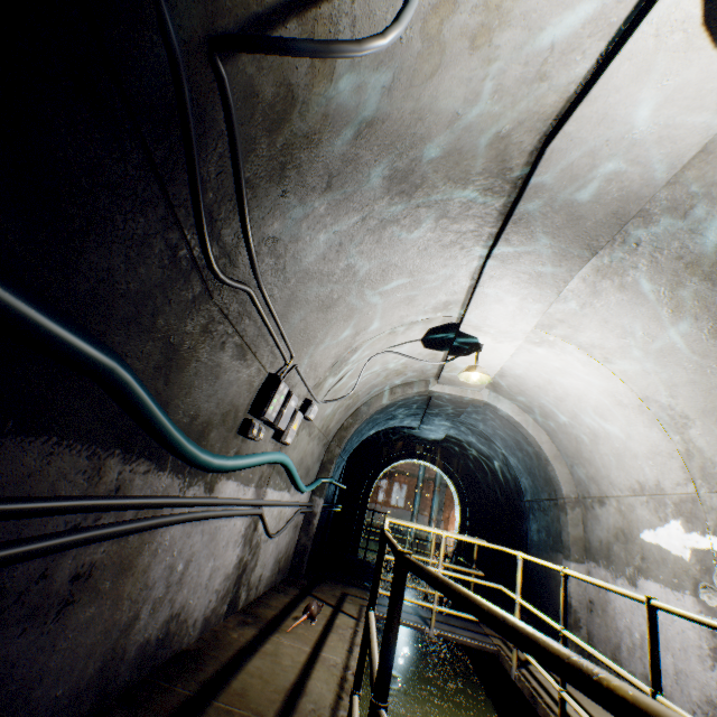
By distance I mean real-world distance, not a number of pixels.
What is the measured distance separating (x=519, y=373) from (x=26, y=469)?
19.0 feet

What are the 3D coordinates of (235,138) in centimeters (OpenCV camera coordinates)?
(-45, -80, 130)

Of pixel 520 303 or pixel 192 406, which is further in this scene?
pixel 520 303

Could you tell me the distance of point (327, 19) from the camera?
135 centimetres

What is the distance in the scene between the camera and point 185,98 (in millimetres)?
1085

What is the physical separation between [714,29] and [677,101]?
0.32m

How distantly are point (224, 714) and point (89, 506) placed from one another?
1.84 metres

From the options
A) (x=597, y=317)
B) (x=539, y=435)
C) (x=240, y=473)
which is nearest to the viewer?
(x=240, y=473)

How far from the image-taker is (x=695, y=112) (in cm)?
197

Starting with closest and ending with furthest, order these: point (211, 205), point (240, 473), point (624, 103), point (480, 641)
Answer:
point (211, 205) < point (624, 103) < point (240, 473) < point (480, 641)

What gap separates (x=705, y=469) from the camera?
11.7 feet

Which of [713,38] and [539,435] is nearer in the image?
[713,38]

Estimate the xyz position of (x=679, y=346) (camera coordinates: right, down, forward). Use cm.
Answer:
(299, -11, 334)

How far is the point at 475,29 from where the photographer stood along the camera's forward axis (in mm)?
1719

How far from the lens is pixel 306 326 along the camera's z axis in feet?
11.0

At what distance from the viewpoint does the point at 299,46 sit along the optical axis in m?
1.08

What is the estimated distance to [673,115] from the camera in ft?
6.60

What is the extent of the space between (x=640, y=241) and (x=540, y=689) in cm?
458

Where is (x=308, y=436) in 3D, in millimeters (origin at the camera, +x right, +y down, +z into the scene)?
(-723, 1129, 5199)

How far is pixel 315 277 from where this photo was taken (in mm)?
2883

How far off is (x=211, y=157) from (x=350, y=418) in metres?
5.74

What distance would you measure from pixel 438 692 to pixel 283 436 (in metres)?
4.97

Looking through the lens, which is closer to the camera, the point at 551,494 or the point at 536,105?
the point at 536,105
